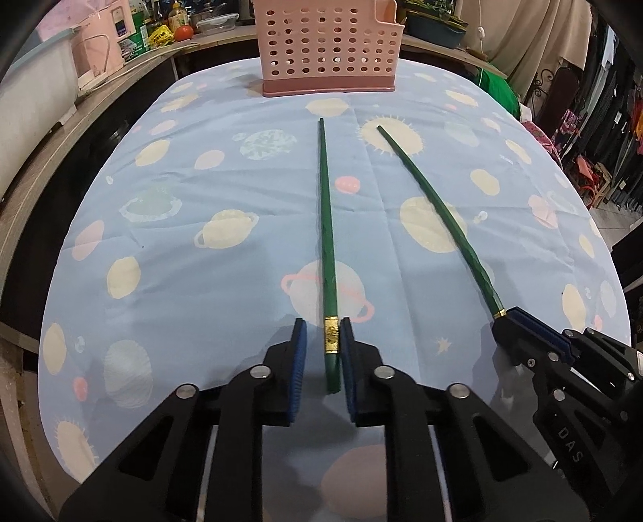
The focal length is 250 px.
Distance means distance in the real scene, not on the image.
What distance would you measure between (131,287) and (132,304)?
0.014 metres

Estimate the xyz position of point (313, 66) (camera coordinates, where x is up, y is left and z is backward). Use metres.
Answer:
(0.238, 0.011, -0.235)

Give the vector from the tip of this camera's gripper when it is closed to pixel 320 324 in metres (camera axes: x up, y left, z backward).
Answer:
(0.000, 0.001, 0.000)

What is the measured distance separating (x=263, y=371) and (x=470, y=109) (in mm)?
418

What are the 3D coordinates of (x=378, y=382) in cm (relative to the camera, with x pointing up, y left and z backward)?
(-4.0, -1.8, -7.2)

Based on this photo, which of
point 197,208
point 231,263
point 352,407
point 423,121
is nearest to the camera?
point 352,407

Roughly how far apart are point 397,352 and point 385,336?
0.037 ft

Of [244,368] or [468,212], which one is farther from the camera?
[468,212]

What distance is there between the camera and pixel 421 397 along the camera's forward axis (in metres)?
0.063

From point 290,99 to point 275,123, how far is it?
0.208ft

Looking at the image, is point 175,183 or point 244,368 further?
point 175,183

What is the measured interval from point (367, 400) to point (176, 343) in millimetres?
112

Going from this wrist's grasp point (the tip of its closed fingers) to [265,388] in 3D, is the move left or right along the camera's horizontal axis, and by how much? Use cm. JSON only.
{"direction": "left", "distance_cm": 1.8}

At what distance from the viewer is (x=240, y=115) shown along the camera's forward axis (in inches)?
9.27

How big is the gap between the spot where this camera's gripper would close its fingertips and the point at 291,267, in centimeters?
3.9

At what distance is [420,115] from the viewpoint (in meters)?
0.243

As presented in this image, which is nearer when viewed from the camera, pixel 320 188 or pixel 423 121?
pixel 320 188

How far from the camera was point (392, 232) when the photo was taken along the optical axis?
0.160 meters

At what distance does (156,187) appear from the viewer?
0.591 feet

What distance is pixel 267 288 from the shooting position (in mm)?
139

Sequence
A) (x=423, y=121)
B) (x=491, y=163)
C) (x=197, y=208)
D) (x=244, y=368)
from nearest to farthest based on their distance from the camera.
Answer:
(x=244, y=368), (x=197, y=208), (x=491, y=163), (x=423, y=121)

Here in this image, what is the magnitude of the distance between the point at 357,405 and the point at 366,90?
0.344 metres

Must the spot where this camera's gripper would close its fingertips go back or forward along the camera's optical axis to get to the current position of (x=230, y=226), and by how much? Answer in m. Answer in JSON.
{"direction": "forward", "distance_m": 0.029}

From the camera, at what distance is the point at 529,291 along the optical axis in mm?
139

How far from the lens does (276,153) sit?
197 millimetres

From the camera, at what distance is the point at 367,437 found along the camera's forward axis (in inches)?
3.97

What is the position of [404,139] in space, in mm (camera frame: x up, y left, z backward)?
(120, -81, -214)
